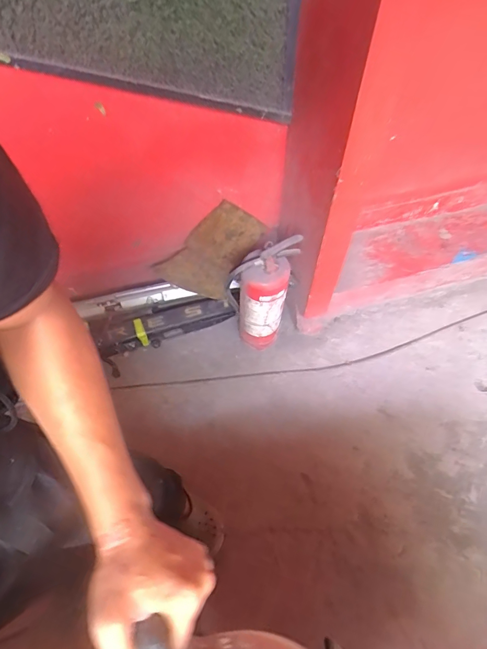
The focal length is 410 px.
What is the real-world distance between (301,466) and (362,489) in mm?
185

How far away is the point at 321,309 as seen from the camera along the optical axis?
120.5cm

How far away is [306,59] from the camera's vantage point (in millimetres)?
748

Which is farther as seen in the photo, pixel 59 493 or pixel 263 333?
pixel 263 333

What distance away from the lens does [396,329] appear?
137.3cm

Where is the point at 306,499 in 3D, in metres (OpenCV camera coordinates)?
(0.186, 0.513, 1.196)

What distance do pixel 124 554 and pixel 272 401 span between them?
1036 millimetres

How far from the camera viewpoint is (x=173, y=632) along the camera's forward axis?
317 mm

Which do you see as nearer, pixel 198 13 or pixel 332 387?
pixel 198 13

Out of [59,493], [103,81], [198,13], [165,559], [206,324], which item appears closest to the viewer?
[165,559]

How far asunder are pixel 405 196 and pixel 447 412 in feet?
2.20

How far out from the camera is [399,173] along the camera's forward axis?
1.17 metres

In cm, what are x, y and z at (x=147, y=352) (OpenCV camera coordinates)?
(-32.9, 9.8, 140.5)

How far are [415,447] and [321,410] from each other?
0.29 m

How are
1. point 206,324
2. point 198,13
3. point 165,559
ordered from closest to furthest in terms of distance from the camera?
point 165,559 → point 198,13 → point 206,324

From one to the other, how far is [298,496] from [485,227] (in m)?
0.99

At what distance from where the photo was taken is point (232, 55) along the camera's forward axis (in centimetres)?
77.1

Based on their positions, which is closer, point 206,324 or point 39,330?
point 39,330

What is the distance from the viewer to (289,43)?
0.76 m

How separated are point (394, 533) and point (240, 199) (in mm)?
1031

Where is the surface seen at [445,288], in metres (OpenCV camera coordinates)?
(0.675, -0.120, 1.368)

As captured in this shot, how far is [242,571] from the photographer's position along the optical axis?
112.9cm

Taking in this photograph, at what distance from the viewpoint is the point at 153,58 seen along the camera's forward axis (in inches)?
29.61
